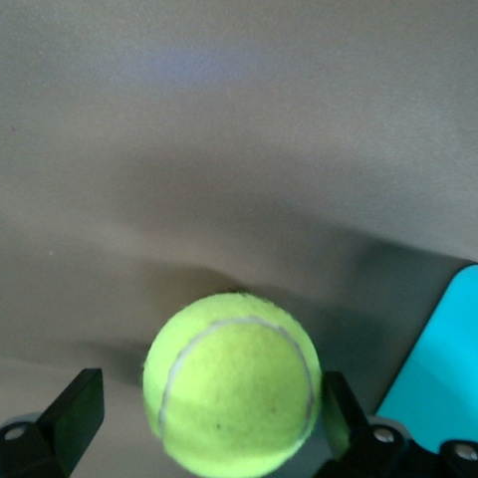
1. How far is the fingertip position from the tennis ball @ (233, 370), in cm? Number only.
4.2
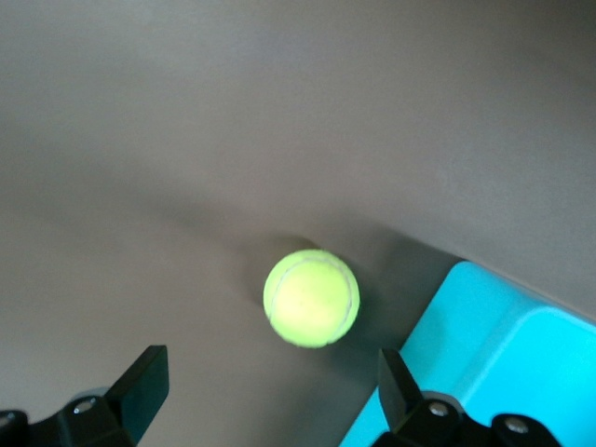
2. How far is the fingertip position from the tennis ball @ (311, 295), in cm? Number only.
6.9
